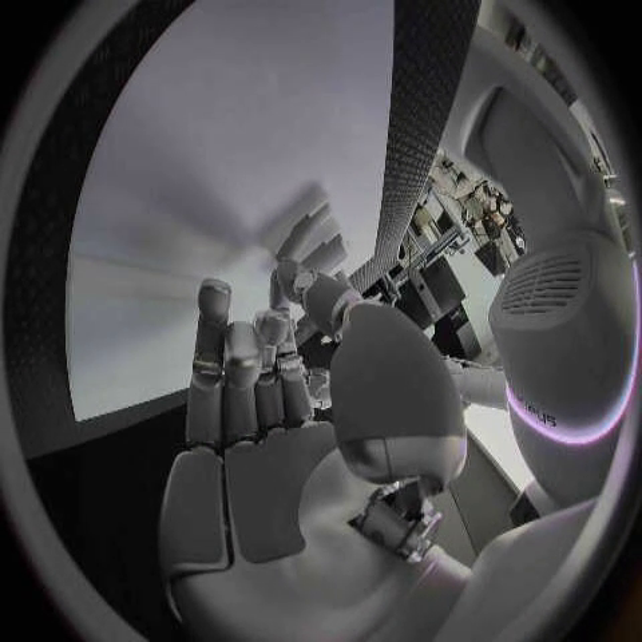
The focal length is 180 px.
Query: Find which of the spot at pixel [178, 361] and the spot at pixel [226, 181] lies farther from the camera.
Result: The spot at pixel [178, 361] sits farther back.
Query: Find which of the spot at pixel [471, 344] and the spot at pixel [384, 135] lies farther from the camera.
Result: The spot at pixel [471, 344] sits farther back.
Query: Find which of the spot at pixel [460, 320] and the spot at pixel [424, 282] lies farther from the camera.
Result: The spot at pixel [460, 320] sits farther back.
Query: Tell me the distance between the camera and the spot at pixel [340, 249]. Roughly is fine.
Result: About 15 centimeters.
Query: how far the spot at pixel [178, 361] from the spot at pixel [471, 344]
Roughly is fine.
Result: It comes to 355 centimeters.
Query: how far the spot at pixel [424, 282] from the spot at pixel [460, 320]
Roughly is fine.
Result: Just about 218 centimeters.
